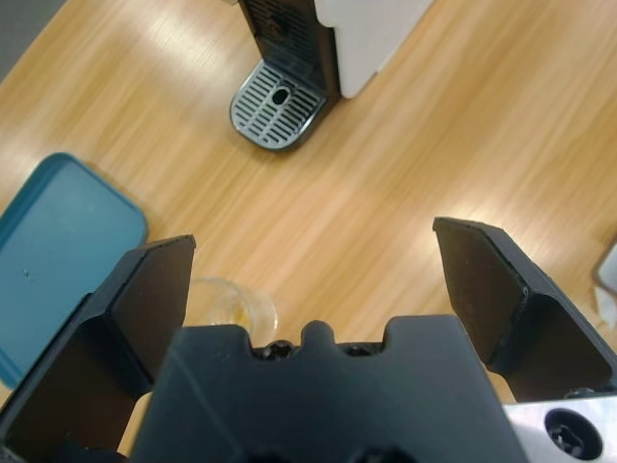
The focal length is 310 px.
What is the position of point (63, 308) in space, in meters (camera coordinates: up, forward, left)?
(-0.083, 0.340, 0.265)

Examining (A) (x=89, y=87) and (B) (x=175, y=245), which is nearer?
(B) (x=175, y=245)

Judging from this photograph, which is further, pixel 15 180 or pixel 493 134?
pixel 15 180

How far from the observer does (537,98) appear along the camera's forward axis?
30.0cm

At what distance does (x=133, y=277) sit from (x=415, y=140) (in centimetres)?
29.3

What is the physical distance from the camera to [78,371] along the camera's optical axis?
6.9 centimetres

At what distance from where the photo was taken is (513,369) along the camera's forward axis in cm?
8.2

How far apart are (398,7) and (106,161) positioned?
0.341 meters

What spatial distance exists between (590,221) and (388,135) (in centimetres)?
19.9

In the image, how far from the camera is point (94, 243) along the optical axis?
0.349m

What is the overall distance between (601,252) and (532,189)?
0.263 ft

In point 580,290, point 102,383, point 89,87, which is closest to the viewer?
point 102,383

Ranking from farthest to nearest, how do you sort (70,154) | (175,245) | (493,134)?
1. (70,154)
2. (493,134)
3. (175,245)

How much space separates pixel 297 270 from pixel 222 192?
0.116 m

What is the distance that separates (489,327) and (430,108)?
284 mm

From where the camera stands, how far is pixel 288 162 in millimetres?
332

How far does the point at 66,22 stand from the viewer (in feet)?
1.399

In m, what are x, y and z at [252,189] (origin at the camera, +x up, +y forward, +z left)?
(0.043, 0.333, 0.059)

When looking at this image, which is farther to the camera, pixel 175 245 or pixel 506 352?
pixel 175 245

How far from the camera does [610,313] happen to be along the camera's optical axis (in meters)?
0.248

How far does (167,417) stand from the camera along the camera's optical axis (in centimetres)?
4.4

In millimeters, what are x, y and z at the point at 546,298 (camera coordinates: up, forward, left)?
(-16, 71, -57)

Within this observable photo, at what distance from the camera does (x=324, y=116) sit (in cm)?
33.0
